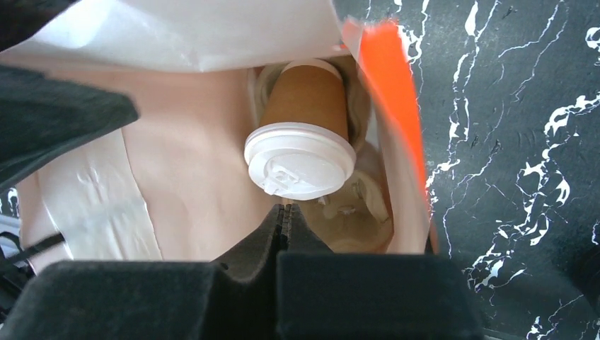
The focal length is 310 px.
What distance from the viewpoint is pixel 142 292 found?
31 mm

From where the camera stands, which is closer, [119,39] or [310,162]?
[119,39]

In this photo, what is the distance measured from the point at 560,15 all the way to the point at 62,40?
35.8 centimetres

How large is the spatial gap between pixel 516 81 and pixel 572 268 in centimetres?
21.9

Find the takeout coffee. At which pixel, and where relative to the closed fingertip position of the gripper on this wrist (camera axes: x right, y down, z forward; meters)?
[301,142], offset (0.008, -0.038, 0.049)

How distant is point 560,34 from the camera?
26.7 cm

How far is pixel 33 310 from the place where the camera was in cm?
3.0

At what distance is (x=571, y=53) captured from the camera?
27.0cm

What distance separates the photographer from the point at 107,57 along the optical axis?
13.0cm

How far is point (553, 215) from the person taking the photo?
32.0cm

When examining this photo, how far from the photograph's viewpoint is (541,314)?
0.360m

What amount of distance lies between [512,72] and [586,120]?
0.271 ft

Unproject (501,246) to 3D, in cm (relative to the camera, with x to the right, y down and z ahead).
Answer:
(22.6, 8.2, 34.2)

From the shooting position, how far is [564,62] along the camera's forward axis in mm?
273

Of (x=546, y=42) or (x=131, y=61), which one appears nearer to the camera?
(x=131, y=61)

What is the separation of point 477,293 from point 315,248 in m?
0.373

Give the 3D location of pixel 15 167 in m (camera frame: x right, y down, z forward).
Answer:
(-0.087, -0.002, 0.093)

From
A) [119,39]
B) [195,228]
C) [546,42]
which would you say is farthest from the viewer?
[546,42]
